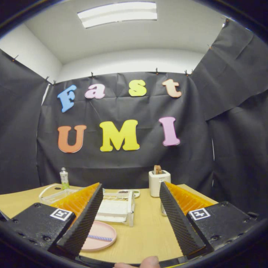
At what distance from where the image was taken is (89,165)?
96.8cm

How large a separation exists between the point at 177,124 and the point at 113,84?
835mm

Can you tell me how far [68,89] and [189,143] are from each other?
4.966 feet

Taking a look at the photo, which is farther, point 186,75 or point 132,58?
point 132,58

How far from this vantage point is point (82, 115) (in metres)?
1.109

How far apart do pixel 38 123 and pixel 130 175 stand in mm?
1167

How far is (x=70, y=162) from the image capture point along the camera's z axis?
965 millimetres

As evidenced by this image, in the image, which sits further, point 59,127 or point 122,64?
point 122,64

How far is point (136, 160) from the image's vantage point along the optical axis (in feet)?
3.265

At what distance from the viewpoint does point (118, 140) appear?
104.4 cm

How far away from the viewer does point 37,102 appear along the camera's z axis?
1002 millimetres

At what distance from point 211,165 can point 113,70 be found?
5.702 ft

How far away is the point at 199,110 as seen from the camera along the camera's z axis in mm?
1090

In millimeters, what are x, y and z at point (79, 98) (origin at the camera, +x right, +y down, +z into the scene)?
(-591, -439, 1161)

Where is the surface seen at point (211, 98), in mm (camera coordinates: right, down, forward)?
(747, -397, 936)

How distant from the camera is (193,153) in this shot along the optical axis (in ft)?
3.316

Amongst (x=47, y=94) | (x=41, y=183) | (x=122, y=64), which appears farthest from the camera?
(x=122, y=64)
